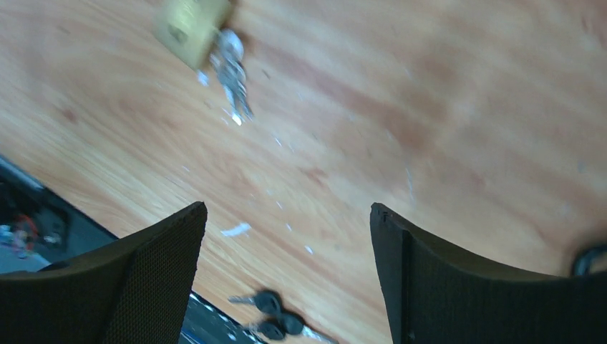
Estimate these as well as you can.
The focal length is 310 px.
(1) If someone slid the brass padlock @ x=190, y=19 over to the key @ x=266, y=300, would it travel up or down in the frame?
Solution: down
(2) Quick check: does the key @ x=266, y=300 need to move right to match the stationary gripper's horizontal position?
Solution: yes
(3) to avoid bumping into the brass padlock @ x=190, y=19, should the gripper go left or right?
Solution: right
